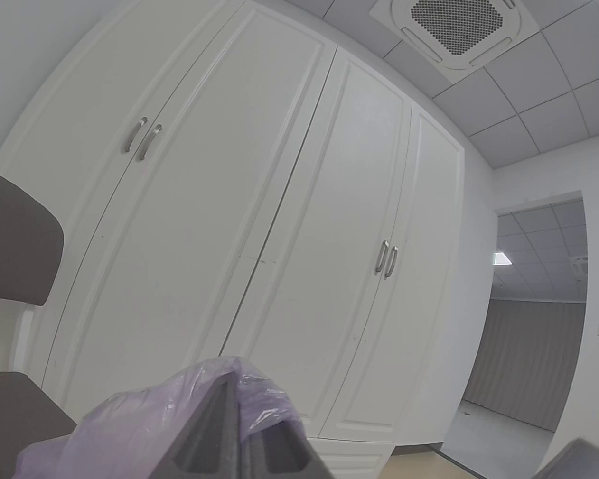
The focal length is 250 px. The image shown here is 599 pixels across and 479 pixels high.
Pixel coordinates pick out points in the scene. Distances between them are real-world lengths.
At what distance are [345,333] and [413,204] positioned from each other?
20.71 inches

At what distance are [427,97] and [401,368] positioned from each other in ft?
7.726

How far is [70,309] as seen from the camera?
39.4cm

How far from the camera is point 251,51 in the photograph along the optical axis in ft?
2.259

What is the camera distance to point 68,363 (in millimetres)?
373

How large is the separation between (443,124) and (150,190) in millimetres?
2542

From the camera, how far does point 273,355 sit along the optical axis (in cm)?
60.7

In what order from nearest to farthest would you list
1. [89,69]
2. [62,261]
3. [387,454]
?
[62,261]
[89,69]
[387,454]

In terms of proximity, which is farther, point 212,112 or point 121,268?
point 212,112

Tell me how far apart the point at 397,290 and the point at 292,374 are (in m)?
0.442

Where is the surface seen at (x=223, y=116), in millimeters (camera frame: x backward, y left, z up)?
(-618, 196, 343)

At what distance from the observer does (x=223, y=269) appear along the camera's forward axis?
573 millimetres

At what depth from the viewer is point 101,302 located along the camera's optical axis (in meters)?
0.434

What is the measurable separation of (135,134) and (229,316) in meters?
0.523

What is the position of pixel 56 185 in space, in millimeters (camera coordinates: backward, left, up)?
(-406, 576, 146)

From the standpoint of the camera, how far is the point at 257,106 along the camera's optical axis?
66.7 centimetres

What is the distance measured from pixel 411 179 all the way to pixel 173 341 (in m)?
0.952

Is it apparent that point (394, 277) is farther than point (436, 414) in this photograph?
No

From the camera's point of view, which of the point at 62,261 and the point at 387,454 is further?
the point at 387,454

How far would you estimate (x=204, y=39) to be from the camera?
0.624 meters

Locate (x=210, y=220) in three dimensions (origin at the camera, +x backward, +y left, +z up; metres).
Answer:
(-0.572, 0.216, 0.048)

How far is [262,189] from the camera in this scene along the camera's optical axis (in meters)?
0.642

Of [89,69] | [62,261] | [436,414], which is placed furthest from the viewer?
[436,414]
